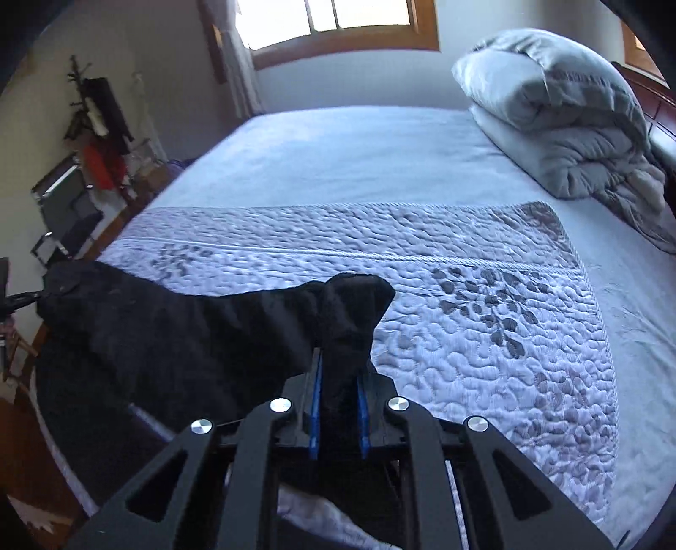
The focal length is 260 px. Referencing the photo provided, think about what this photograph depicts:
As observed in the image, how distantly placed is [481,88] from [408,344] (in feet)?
2.855

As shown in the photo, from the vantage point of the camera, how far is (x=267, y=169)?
724 mm

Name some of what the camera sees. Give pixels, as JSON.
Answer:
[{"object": "pants", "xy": [190, 330]}]

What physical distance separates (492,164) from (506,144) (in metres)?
0.132

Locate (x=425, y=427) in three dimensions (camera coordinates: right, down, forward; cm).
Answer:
(2.6, 4.1, 6.6)

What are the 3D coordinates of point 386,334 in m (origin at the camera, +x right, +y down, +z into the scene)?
(0.060, 0.057, 0.315)

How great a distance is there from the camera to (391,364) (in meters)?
0.286

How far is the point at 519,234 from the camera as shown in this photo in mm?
387

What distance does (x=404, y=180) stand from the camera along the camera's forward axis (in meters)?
0.570

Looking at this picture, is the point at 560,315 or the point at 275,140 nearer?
the point at 560,315

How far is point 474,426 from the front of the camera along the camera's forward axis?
0.210 ft

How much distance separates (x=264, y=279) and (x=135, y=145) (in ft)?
7.592

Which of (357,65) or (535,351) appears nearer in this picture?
(535,351)

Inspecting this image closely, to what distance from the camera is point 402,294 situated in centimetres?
35.6

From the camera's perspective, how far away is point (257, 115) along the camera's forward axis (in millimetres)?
1540

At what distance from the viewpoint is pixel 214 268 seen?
1.497 ft

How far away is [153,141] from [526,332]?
110.37 inches

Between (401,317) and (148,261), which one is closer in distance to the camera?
(401,317)
